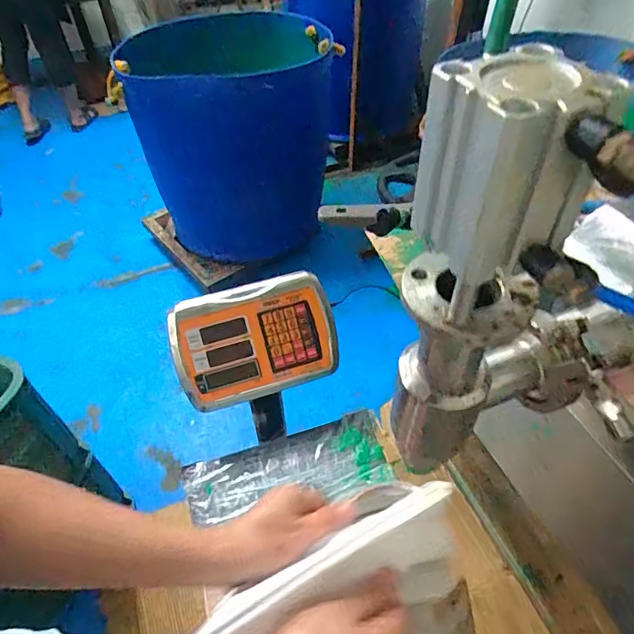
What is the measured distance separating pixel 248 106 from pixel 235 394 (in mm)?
916

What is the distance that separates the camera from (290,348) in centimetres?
72.1

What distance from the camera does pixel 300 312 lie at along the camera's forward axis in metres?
0.721

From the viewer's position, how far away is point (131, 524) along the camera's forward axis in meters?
0.349

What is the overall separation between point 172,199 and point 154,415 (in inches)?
28.12

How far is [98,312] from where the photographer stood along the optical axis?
1646 millimetres

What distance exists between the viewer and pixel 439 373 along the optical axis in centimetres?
21.0

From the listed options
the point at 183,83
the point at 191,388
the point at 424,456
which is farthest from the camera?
the point at 183,83

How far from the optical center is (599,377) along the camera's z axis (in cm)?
22.7

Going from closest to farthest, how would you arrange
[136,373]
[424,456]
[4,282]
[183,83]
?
[424,456]
[183,83]
[136,373]
[4,282]

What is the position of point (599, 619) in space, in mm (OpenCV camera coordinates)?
(434, 467, 733)

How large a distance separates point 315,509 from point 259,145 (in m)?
1.248

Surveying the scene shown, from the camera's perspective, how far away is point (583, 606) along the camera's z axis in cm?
74.9

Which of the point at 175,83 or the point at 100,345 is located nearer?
the point at 175,83

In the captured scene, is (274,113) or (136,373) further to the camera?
(136,373)

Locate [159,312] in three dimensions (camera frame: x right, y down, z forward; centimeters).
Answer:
(-55.5, -1.6, 163.2)

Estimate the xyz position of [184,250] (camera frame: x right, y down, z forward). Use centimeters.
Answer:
(-47.4, -23.7, 167.3)

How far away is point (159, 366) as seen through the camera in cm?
150.1

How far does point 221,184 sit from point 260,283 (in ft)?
3.035

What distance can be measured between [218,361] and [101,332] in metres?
1.070

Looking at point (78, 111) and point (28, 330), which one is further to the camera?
point (78, 111)

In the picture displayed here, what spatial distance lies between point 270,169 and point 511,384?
1379mm

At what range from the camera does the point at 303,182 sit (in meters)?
1.565
